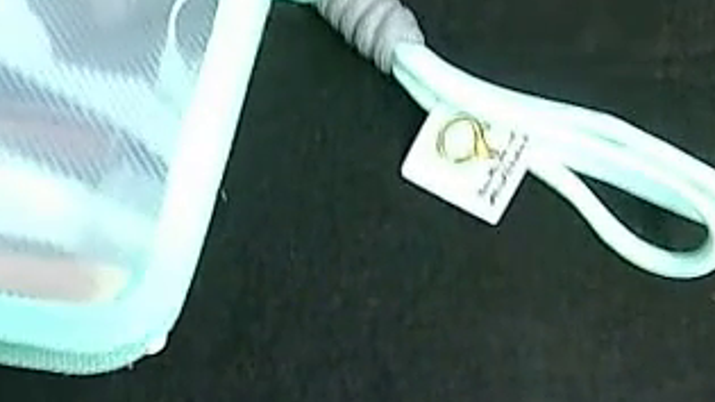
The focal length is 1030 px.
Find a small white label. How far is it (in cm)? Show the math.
Location: (468, 160)
Endpoints: (420, 134), (517, 183)
Apparent span = sqrt((517 - 420)^2 + (183 - 134)^2) = 109 px
Real span ≈ 2.8 cm
Distance from the camera = focal length * real span / apparent span = 1030 * 2.8 / 109 = 26.5 cm
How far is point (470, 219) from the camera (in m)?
0.27
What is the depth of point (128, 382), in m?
0.26
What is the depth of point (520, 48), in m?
0.28
